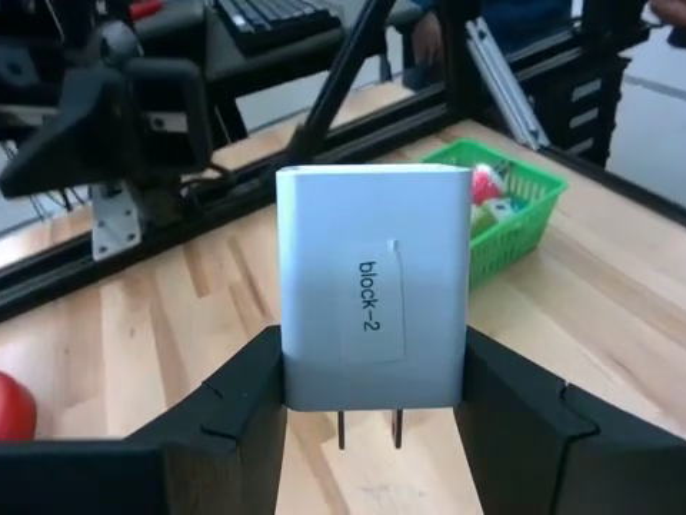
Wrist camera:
I want the one farther from the camera, the point at column 185, row 96 or the white block at pixel column 373, row 279.
=> The point at column 185, row 96.
Camera-wise, the point at column 530, row 60 or the point at column 492, row 159, which is closer?
=> The point at column 492, row 159.
Does the camera see the point at column 445, row 366 from a shorter distance than the point at column 303, row 143? True or false?
=> True.
Can you tell if the point at column 52, row 99 is closer to the camera than the point at column 253, row 368? True or false?
=> False.
Q: distance between the white block at pixel column 373, row 279 and the point at column 185, row 96? Roughly is fine.
=> 0.20 metres.
